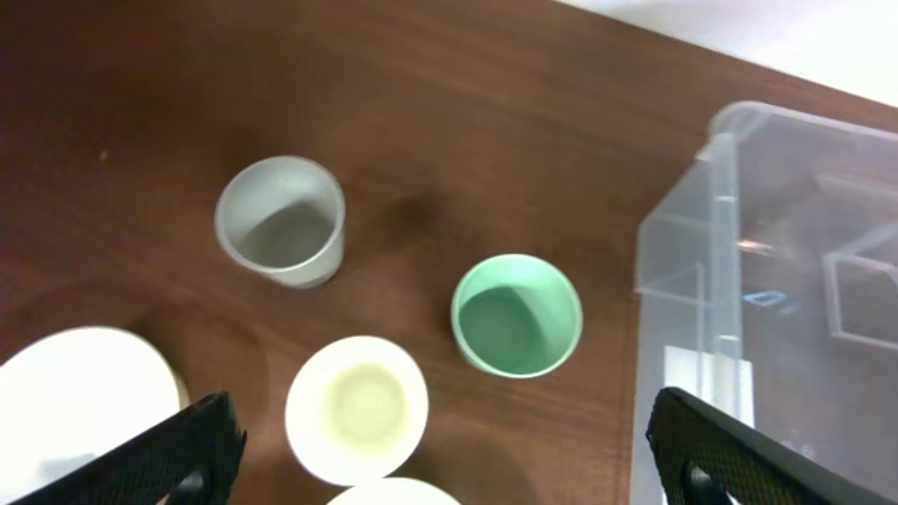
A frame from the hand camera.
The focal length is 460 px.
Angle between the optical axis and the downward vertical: 20°
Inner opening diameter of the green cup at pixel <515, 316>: 7 cm
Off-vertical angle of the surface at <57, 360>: 33°
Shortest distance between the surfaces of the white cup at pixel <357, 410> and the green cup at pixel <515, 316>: 3 cm
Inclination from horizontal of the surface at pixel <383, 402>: 7°
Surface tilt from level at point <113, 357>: 48°
